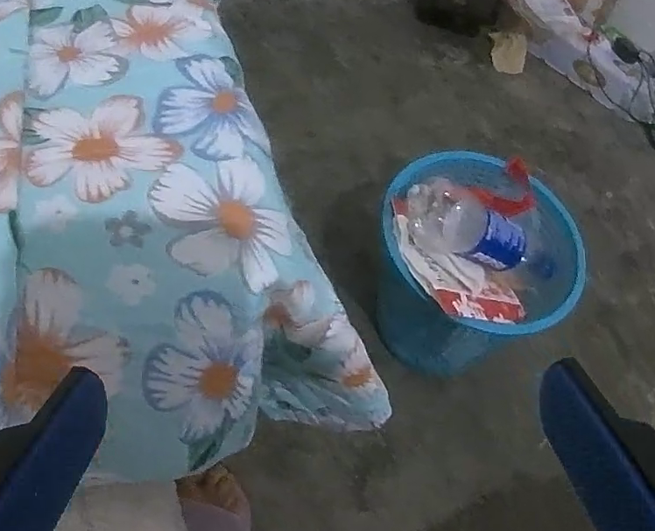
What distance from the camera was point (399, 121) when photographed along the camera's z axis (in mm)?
998

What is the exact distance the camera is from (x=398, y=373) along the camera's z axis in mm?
726

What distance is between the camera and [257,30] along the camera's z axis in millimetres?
1099

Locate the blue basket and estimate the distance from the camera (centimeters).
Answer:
(418, 336), 64.4 centimeters

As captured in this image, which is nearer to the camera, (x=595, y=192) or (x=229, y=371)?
(x=229, y=371)

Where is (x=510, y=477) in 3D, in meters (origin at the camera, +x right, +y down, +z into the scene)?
(0.246, 0.290, 0.663)

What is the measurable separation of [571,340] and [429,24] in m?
0.840

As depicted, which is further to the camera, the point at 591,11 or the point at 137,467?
the point at 591,11

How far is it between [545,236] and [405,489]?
36.5 cm

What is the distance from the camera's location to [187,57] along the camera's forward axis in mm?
270

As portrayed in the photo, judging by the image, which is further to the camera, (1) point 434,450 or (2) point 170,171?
(1) point 434,450

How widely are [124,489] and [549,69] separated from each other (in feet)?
4.264

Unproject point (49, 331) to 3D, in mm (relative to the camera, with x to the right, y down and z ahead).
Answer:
(-100, 25, 175)

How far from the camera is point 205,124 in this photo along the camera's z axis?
245mm

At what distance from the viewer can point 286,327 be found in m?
0.256

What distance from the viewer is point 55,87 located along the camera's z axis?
0.241 m

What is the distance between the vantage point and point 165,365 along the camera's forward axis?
193 millimetres

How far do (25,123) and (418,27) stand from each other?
1.156 meters

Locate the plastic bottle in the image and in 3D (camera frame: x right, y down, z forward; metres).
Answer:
[479,231], at (0.159, -0.034, 0.551)
